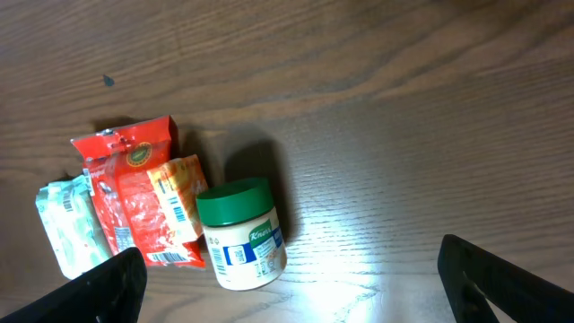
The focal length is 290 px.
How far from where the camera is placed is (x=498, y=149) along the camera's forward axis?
0.745ft

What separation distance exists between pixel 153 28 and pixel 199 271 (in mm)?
264

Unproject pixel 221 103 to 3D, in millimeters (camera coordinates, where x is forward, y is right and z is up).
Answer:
(283, -61, 55)

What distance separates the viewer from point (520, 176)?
227 mm

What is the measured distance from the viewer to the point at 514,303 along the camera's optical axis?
64mm

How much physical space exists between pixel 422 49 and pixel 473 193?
0.407ft

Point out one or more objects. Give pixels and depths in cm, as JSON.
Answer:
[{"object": "table", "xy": [404, 107], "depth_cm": 23.9}, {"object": "red packet", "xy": [134, 190], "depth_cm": 28.4}, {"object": "orange packet", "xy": [179, 202], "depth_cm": 25.6}, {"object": "pale green packet", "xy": [66, 223], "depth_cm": 34.0}, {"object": "green-lidded jar", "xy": [239, 244], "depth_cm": 23.3}]

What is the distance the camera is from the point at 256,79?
0.268m

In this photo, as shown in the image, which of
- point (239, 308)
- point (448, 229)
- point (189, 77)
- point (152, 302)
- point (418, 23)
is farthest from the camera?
point (152, 302)

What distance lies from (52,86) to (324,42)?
318 mm

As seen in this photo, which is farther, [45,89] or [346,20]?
[45,89]

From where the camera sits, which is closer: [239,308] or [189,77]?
[189,77]

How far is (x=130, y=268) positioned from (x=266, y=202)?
164 mm

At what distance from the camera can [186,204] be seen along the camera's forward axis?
0.259m

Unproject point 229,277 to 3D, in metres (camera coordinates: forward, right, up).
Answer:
(0.240, -0.046, -0.097)

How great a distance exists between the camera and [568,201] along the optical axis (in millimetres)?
222

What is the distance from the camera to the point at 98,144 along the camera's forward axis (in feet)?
1.019

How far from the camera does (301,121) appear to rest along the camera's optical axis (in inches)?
10.43
